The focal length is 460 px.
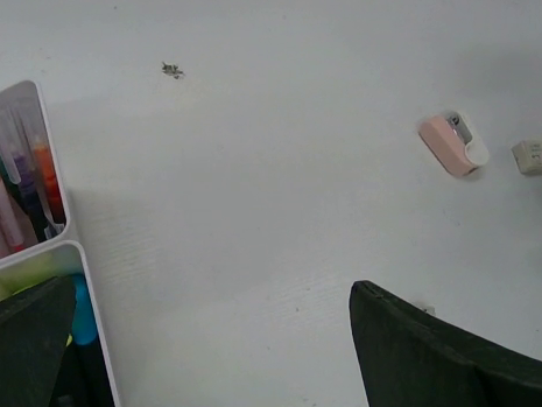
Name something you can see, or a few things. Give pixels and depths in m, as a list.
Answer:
- rounded pink-white correction tape (455, 144): 0.445 m
- box (75, 247): 0.208 m

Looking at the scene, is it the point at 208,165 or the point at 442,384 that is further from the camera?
the point at 208,165

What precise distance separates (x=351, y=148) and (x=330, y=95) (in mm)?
60

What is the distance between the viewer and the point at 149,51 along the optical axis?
1.394ft

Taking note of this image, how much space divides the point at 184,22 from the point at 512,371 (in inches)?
17.39

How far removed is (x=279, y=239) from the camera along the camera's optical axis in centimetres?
38.5

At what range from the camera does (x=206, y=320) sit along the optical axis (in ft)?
1.123

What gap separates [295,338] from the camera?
0.355 m

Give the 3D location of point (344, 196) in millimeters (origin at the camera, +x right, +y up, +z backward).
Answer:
(65, 6, -418)

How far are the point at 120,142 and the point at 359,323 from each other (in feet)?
0.984

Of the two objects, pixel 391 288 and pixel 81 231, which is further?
pixel 391 288

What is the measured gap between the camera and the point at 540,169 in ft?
1.583

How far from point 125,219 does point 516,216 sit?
369 mm

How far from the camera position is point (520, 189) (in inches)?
18.74

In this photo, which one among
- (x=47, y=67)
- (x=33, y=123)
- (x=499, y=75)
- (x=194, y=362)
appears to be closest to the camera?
(x=33, y=123)

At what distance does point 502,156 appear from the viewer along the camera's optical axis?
1.598ft

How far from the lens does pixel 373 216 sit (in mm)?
419

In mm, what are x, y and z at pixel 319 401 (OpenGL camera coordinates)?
(37, -151, -341)
